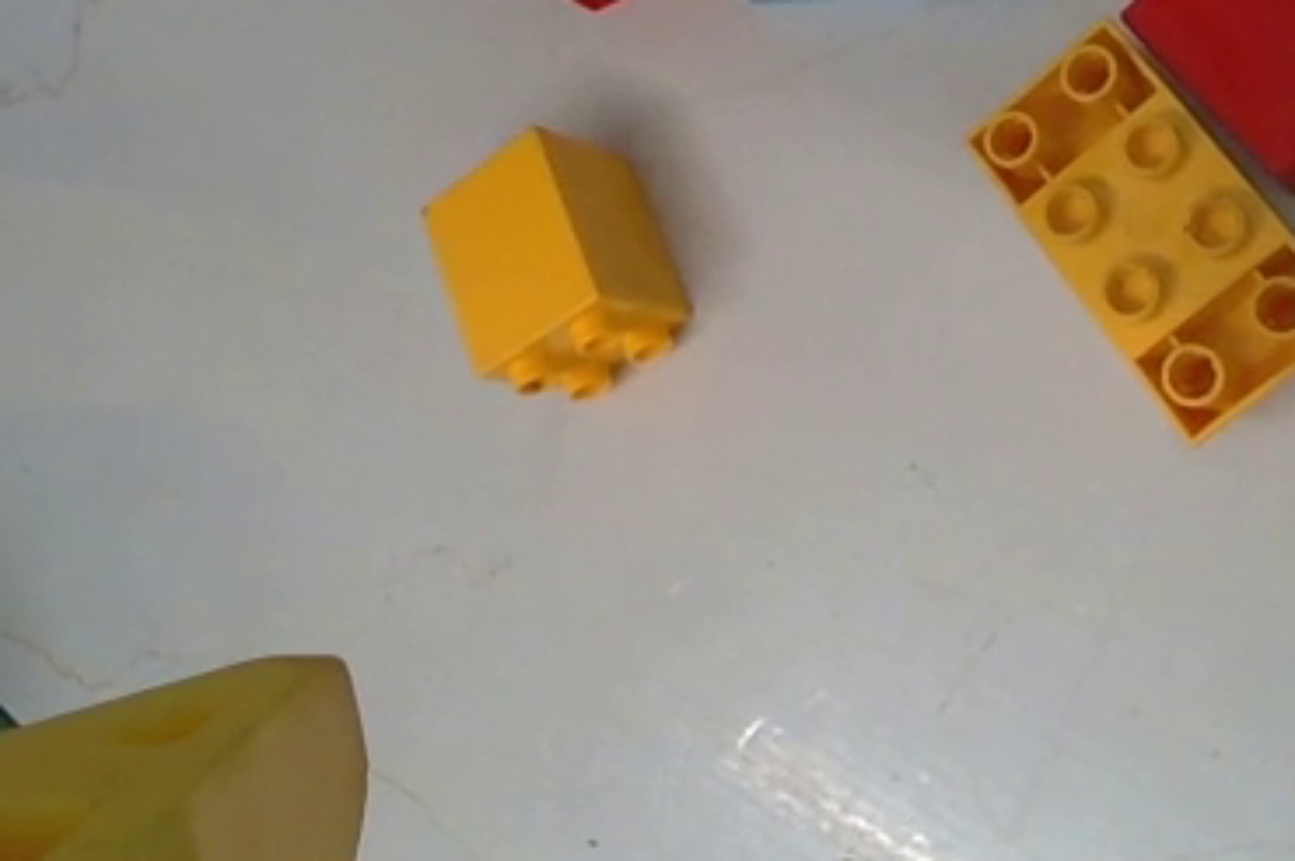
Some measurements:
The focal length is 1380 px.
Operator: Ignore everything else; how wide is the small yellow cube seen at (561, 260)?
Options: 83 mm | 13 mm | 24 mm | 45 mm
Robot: 45 mm
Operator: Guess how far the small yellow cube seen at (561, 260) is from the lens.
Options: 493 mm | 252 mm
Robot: 252 mm
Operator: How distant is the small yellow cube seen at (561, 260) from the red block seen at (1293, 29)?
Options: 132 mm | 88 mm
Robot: 132 mm
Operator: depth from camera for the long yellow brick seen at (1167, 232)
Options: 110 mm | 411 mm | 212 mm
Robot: 212 mm
